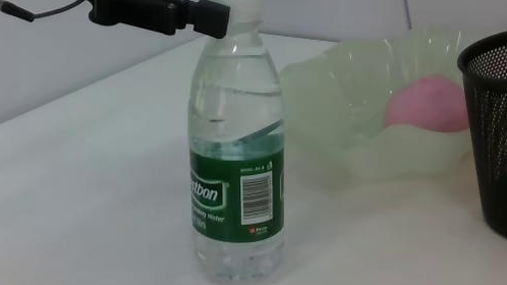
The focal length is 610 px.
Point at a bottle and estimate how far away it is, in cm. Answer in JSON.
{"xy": [235, 103], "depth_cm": 36.2}
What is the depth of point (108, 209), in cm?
55.1
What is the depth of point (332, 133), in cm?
54.5
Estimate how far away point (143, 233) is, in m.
0.495
